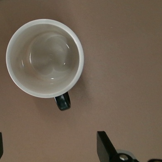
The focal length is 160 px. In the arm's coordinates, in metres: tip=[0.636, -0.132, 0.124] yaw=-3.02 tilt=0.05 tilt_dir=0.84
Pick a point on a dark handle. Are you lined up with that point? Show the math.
Dark handle: pixel (63, 101)
Spot straight below the gripper: (56, 98)
Error right in the picture ~ 0.013 m
Error up in the picture ~ 0.014 m
Picture right, in the arm's axes = (cos(yaw), sin(yaw)) = (cos(-3.02), sin(-3.02)) = (-0.993, -0.121)
Picture up, in the arm's axes = (-sin(yaw), cos(yaw)) = (0.121, -0.993)
Move = error right * picture right + error up * picture up = 0.013 * (-0.993, -0.121) + 0.014 * (0.121, -0.993) = (-0.011, -0.015) m
New position = tip + move = (0.636, -0.132) + (-0.011, -0.015) = (0.625, -0.147) m
Distance to move = sqrt((-0.011)**2 + (-0.015)**2) = 0.019 m
Lined up (within 0.02 m)? 0.019 < 0.02, so yes
